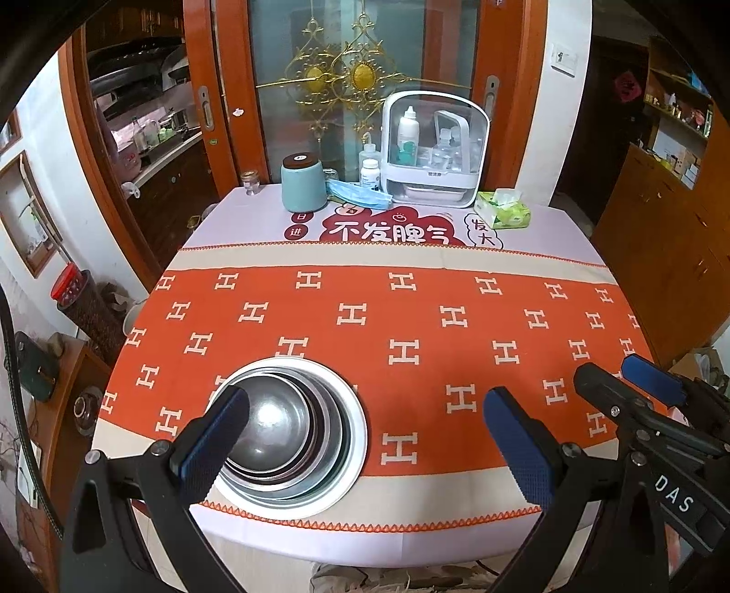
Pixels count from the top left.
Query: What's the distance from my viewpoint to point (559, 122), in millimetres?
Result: 537 millimetres
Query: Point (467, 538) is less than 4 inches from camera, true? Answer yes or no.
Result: No
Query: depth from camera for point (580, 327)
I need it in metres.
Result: 0.44 metres
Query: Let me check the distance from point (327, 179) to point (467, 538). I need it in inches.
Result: 31 inches
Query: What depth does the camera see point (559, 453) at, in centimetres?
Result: 6 centimetres
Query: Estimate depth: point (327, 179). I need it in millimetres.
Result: 670 millimetres
